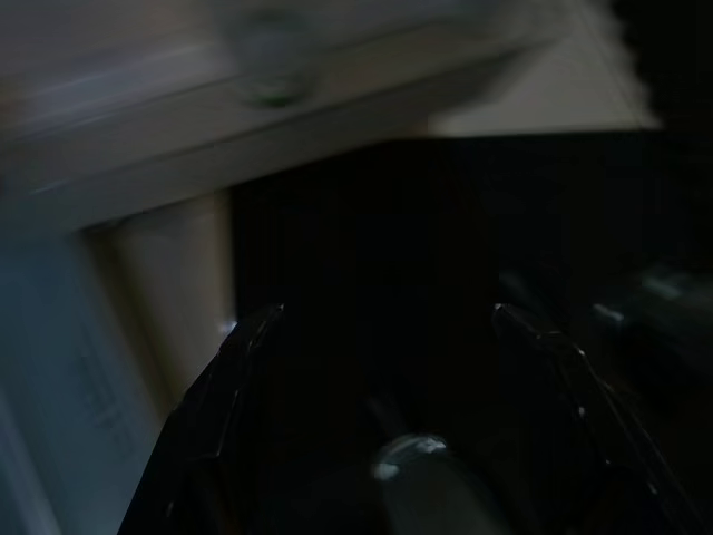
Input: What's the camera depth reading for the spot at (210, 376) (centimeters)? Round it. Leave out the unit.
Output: 8
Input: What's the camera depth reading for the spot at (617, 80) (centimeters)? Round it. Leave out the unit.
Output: 71
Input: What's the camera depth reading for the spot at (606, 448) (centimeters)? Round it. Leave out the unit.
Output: 7
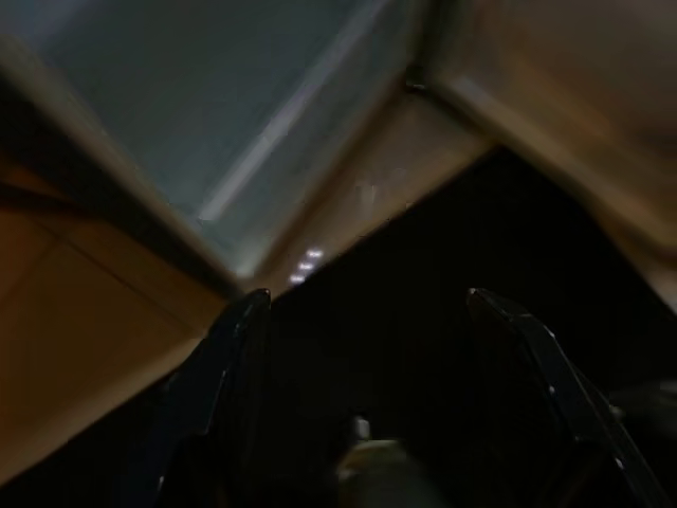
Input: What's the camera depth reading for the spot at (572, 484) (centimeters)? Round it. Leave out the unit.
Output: 7
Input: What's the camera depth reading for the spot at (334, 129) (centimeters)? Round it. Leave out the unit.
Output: 57
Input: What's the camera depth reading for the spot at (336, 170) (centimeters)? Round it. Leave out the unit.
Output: 68
